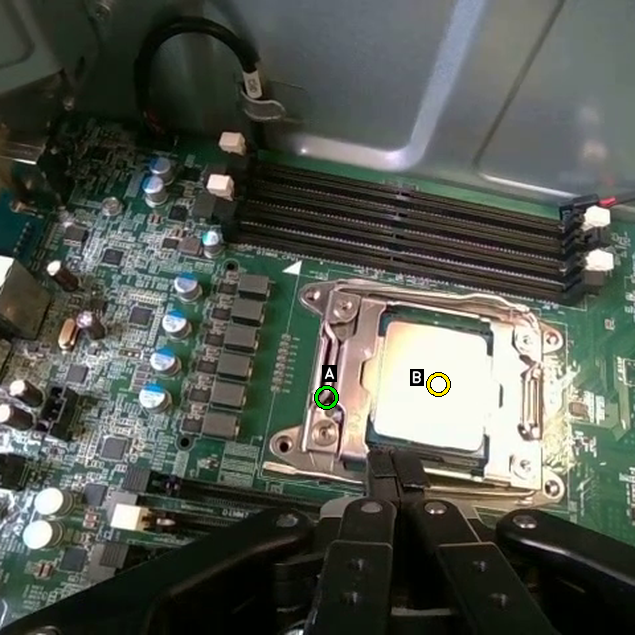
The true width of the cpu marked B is 0.04 m.
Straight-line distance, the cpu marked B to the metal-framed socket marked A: 0.04 m.
